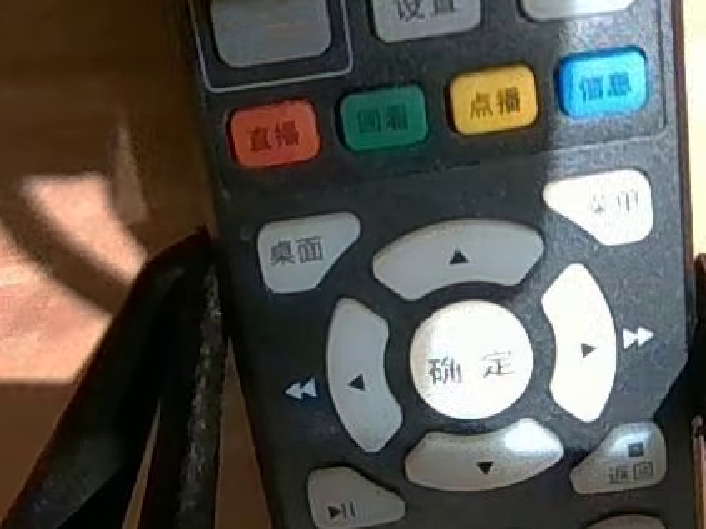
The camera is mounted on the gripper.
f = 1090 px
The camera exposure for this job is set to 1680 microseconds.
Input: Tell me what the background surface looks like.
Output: It is a brown surface with patches of bright light and shadow.
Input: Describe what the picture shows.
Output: A close-up of a dark remote control with Chinese-labelled white and coloured buttons, with black gripper fingers at the edges and a brown surface behind it.
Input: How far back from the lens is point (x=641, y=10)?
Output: 11.3 centimetres
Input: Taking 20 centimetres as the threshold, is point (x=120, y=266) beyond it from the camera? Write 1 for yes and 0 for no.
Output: 0
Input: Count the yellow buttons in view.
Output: There is one yellow button.
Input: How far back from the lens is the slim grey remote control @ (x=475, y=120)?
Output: 11.6 centimetres
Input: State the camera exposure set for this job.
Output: 1680 microseconds
